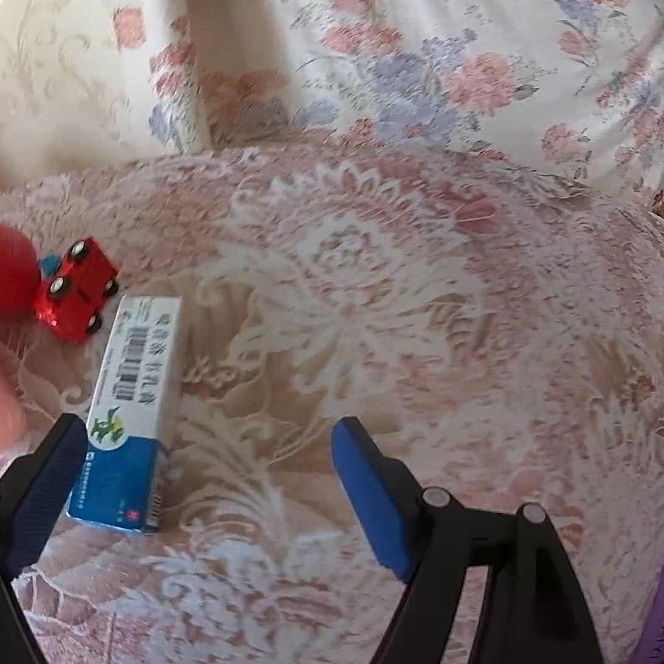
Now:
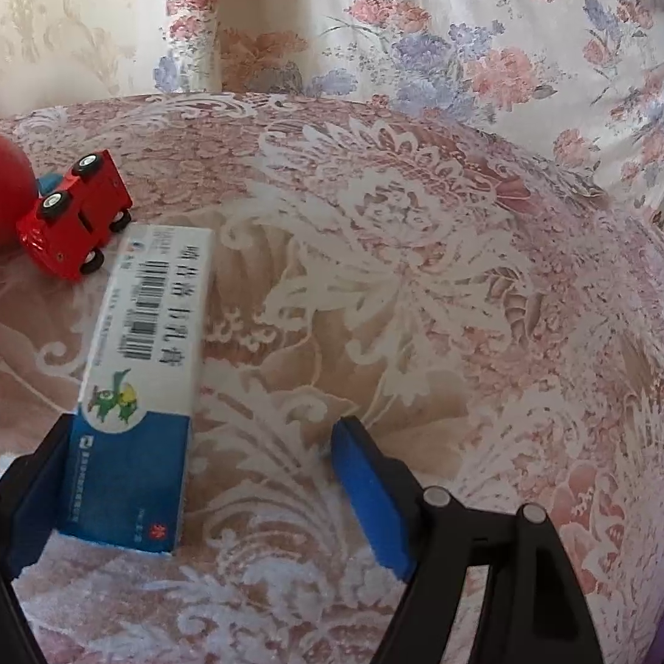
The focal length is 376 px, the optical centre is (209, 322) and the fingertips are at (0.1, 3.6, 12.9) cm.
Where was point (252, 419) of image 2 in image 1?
[216, 438]
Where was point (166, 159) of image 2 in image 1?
[153, 226]
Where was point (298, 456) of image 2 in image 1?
[250, 466]
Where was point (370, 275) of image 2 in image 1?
[316, 318]
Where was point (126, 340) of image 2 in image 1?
[117, 387]
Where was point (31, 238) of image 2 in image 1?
[46, 315]
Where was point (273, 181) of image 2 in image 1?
[240, 240]
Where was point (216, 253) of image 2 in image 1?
[188, 314]
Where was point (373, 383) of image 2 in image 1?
[312, 408]
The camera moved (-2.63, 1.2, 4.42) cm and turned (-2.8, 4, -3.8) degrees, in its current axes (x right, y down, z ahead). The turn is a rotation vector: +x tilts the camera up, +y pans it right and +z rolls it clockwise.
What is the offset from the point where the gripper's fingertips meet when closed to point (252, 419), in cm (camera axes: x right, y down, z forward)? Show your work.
In image 1: (216, 438)
Lens distortion: small
With the camera's turn undone = (216, 438) rotated by (2.8, -4, 3.8) degrees = (183, 418)
Disparity in x = 183 - 252 = -69 px
Pixels from centre = 183 - 209 = -26 px
Depth = (focal length · move right - pixels from centre · move ahead) / disparity = (376 · (-2.63) - (-26) · 4.42) / (-69) = (-988.88 - (-114.92)) / (-69) = -873.96 / (-69) = 12.7 cm
Right of the camera = (x - centre x) · depth / focal length = (252 - 209) · 12.7 / 376 = 1.5 cm
Down from the camera = (y - centre y) · depth / focal length = (419 - 322) · 12.7 / 376 = 3.3 cm
Offset = (right, down, depth) - fingertips = (1.5, 3.3, 12.7) - (0.1, 3.6, 12.9) = (1.4, -0.3, -0.2) cm
Is that point where the fingertips would close? yes
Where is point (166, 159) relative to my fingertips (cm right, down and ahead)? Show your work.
In image 1: (153, 226)
Lens distortion: too large to triangulate
Depth by eye ≈ 19.6 cm
Right of the camera ≈ -2.4 cm
Down from the camera ≈ -9.2 cm
Offset = (right, down, depth) - fingertips = (-2.4, -9.2, 19.6) - (0.1, 3.6, 12.9) = (-2.5, -12.8, 6.7) cm
Is that point where the fingertips would close? no
